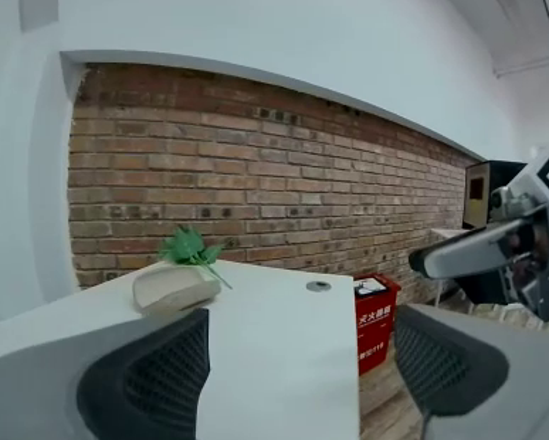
> Work out how far the surface at (271, 193) is from the camera's viewpoint.
The depth of the surface at (271, 193) is 35.1 inches.
> does the surface at (433, 95) exceed 30 inches in distance from the camera
yes
> How far is the surface at (280, 30) from where the picture was taken?
The depth of the surface at (280, 30) is 25.6 inches.
> The surface at (426, 24) is how far from the camera?
In camera coordinates, the surface at (426, 24) has a depth of 35.8 inches.
> does the camera sit more than 3 inches from the surface at (475, 298)
yes
> Estimate how far from the lens the surface at (227, 41) is.
The distance from the camera to the surface at (227, 41) comes out to 23.6 inches.
